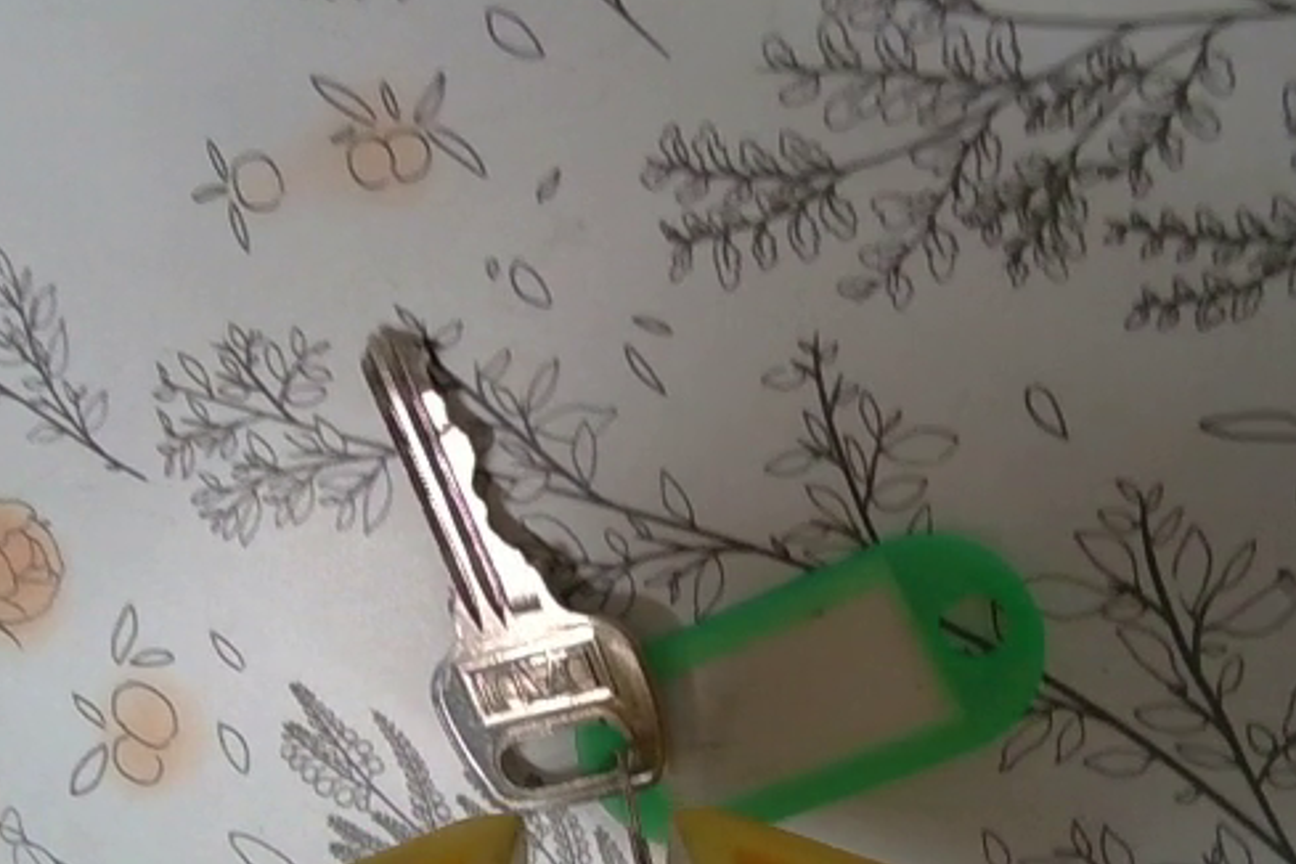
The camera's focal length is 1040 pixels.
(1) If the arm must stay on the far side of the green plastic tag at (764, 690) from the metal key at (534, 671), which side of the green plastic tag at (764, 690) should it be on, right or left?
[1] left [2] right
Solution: 2
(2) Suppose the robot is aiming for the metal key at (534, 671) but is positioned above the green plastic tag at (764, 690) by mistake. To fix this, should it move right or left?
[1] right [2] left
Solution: 2
